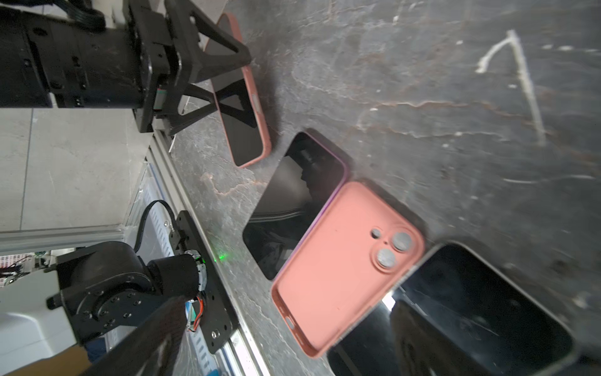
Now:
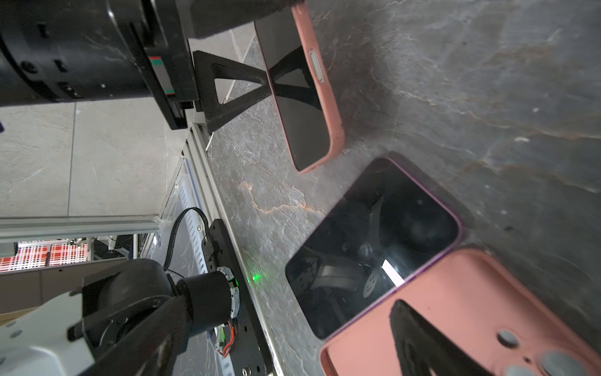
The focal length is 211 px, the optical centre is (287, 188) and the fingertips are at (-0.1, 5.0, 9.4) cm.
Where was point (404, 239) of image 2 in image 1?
[317, 187]
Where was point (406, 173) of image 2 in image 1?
[316, 141]
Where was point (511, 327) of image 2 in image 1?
[376, 225]
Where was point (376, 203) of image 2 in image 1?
[299, 166]
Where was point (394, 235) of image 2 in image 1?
[311, 186]
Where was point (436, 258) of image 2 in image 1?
[334, 194]
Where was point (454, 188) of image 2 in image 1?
[344, 146]
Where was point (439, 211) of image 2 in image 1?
[335, 162]
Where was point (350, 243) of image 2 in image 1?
[286, 200]
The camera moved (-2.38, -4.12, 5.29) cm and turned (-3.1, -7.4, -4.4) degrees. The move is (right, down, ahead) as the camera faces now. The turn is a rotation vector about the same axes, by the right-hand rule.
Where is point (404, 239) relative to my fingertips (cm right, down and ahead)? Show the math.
In image 1: (317, 187)
Lens distortion: small
With the camera's turn undone = (317, 187) rotated by (3.1, 7.4, 4.4) degrees = (346, 179)
Parallax in y = 179 - 239 = -60 px
Pixels from centre = 179 - 188 = -9 px
Depth = (focal length * move down - pixels from centre * move ahead) / parallax = (211 * (-4.12) - (-9) * 5.29) / (-60) = (-869.32 - (-47.61)) / (-60) = -821.71 / (-60) = 13.7 cm
Right of the camera ≈ 7.6 cm
Down from the camera ≈ 3.1 cm
From the fingertips = (right, down, depth) - fingertips = (7.6, 3.1, 13.7) - (-0.1, 5.0, 9.4) = (7.7, -1.9, 4.3) cm
Is that point where the fingertips would close? no
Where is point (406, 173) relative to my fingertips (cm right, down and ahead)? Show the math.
In image 1: (316, 141)
Lens distortion: small
With the camera's turn undone = (316, 141) rotated by (3.1, 7.4, 4.4) degrees = (349, 131)
Parallax in x = 349 - 406 = -57 px
Pixels from centre = 349 - 287 = 62 px
Depth = (focal length * move right - pixels from centre * move ahead) / parallax = (211 * (-2.38) - 62 * 5.29) / (-57) = (-502.18 - 327.98) / (-57) = -830.16 / (-57) = 14.6 cm
Right of the camera = (x - centre x) * depth / focal length = (406 - 287) * 14.6 / 211 = 8.2 cm
Down from the camera = (y - centre y) * depth / focal length = (173 - 188) * 14.6 / 211 = -1.0 cm
From the fingertips = (right, down, depth) - fingertips = (8.2, -1.0, 14.6) - (-0.1, 5.0, 9.4) = (8.3, -6.0, 5.2) cm
Is that point where the fingertips would close? no
